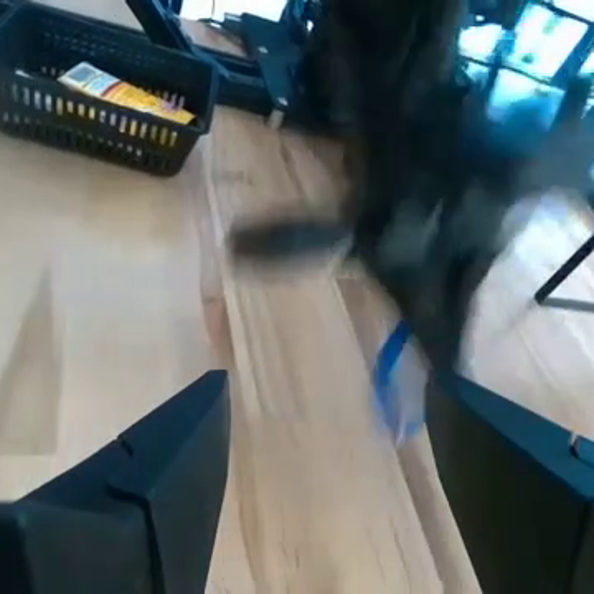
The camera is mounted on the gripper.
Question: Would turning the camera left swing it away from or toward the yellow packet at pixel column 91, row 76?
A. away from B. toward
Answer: B

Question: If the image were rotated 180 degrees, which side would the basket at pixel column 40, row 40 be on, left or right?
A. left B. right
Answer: B

